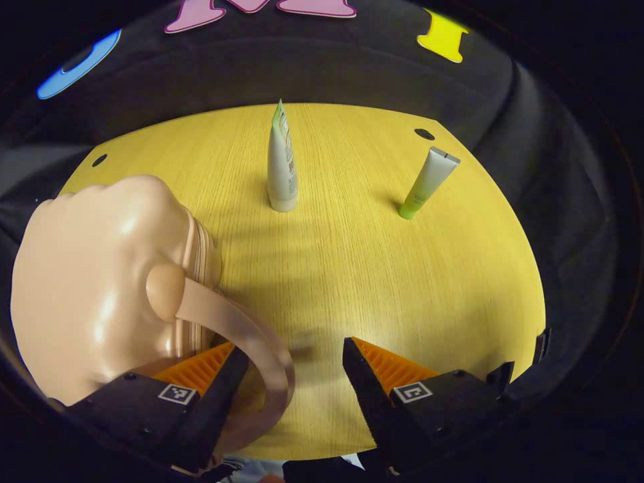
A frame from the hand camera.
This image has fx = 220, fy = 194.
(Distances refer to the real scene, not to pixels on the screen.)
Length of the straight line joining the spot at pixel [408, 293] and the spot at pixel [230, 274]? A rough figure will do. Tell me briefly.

Roughly 0.18 m in a straight line.

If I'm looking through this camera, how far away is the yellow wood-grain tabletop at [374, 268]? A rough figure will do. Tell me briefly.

About 0.22 m.

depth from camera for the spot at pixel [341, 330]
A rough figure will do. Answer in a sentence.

It's about 0.18 m away.

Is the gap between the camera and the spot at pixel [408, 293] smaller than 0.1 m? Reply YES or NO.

NO

